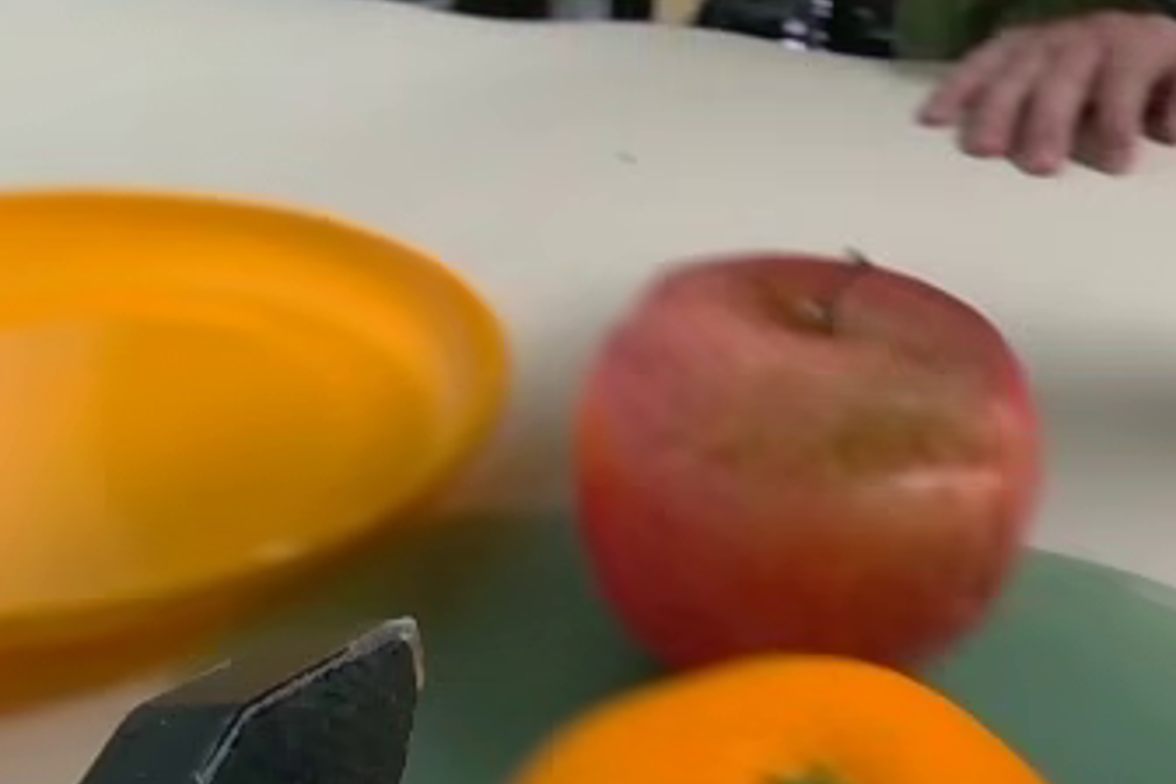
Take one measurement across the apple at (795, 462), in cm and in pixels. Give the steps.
True size ~ 7.2 cm
Endpoints: (575, 462), (1037, 462)
Apparent size = 1037 - 575 = 462 px
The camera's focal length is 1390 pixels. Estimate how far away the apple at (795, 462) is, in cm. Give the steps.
Distance from the camera = focal length * true size / apparent size = 1390 * 7.2 / 462 = 21.7 cm
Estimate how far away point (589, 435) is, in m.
0.22
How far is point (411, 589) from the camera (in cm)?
26.4
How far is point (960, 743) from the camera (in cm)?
15.2
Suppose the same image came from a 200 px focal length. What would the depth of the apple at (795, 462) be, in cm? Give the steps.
Distance from the camera = focal length * true size / apparent size = 200 * 7.2 / 462 = 3.1 cm
